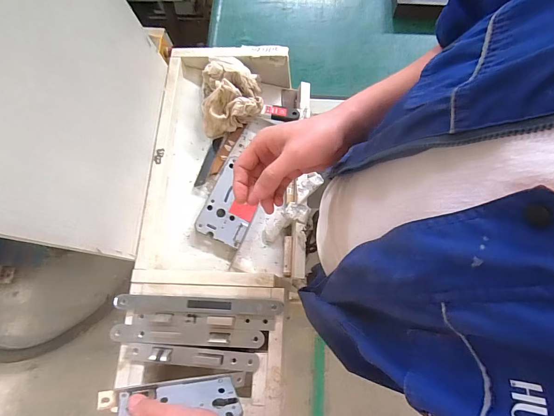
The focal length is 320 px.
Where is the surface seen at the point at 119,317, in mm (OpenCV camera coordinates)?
(-787, 550, 1645)

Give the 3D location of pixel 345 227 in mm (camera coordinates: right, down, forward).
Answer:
(79, 23, 369)

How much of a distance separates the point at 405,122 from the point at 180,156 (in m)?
0.390

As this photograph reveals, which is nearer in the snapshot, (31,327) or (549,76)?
(549,76)

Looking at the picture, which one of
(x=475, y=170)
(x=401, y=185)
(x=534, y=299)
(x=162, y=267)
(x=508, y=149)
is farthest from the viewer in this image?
(x=162, y=267)

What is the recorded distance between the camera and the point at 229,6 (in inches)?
35.03

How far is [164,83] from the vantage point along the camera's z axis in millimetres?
551

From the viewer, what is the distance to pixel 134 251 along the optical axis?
18.09 inches

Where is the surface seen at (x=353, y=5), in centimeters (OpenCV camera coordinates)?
(21.7, -57.2, 89.5)

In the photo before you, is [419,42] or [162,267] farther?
[419,42]

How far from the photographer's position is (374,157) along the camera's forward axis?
0.285 m

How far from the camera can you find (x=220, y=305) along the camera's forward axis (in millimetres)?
436

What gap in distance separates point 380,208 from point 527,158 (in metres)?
0.128

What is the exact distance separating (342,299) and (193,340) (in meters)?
0.213

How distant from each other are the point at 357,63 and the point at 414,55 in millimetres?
156

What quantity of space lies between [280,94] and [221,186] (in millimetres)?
235

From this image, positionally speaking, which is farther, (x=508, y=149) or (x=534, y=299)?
(x=508, y=149)

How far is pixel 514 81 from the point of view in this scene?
185mm

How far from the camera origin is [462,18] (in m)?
0.324

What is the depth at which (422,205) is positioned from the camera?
0.803 feet

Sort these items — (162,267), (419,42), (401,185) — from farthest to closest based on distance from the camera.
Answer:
1. (419,42)
2. (162,267)
3. (401,185)

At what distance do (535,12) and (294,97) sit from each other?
1.471 ft

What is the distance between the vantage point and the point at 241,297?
44.0 cm
